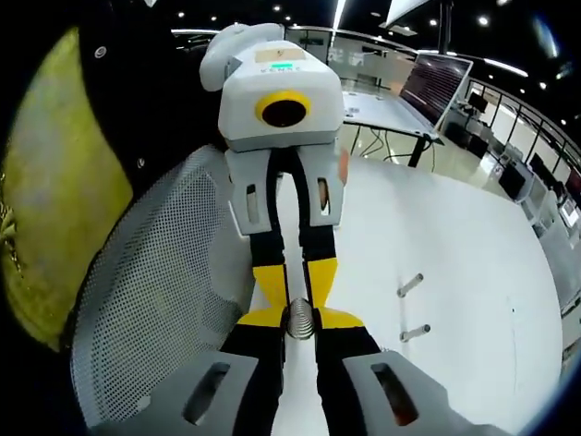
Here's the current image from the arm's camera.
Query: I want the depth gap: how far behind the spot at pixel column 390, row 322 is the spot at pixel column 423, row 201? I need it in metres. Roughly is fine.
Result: About 0.19 metres
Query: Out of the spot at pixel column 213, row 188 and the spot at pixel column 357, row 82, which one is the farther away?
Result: The spot at pixel column 357, row 82
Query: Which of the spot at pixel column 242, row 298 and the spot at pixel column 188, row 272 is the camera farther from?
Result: The spot at pixel column 242, row 298
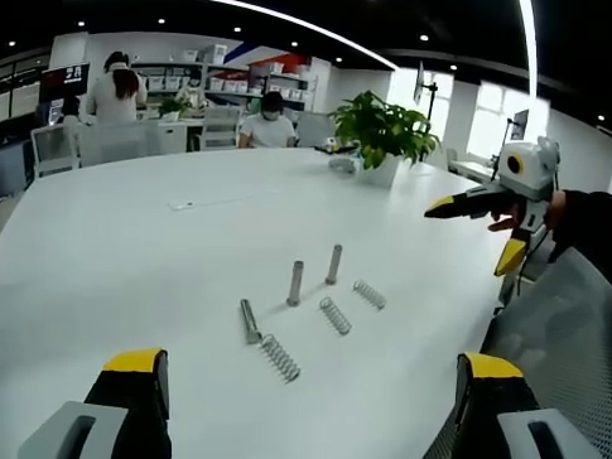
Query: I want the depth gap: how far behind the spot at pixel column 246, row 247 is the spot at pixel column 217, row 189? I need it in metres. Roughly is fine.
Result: About 0.24 metres
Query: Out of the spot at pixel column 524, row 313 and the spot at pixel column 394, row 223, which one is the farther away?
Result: The spot at pixel column 394, row 223
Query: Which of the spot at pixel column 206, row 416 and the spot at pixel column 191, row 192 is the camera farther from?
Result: The spot at pixel column 191, row 192
